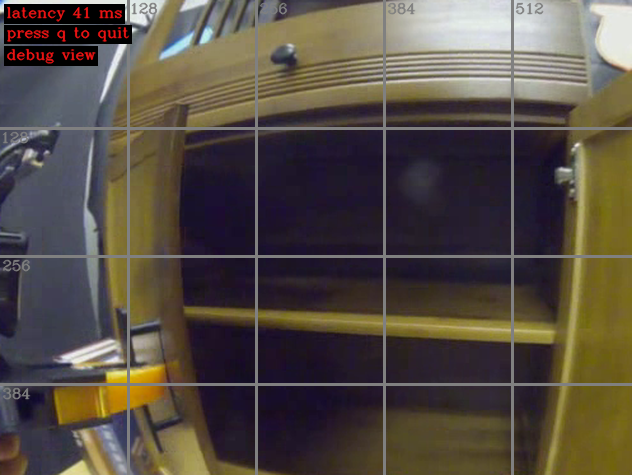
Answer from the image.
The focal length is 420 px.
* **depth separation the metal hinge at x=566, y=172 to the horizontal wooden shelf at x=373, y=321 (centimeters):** 8.0
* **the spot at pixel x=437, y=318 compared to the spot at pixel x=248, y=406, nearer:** spot at pixel x=437, y=318
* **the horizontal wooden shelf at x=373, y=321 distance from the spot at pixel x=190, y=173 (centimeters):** 41.9
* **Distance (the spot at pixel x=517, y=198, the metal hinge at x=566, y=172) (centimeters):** 29.7
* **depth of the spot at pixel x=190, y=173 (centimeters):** 62.5
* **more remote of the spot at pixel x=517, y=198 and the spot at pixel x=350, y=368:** spot at pixel x=350, y=368
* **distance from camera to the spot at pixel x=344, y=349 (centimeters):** 73.5
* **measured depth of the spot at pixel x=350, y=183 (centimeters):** 66.6
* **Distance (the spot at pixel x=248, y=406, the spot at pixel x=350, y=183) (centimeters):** 51.9
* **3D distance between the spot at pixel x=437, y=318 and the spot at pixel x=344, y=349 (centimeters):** 40.8
